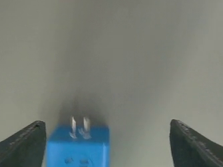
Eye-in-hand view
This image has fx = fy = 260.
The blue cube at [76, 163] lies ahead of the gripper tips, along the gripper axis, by 0.023m.
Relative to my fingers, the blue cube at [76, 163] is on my left.
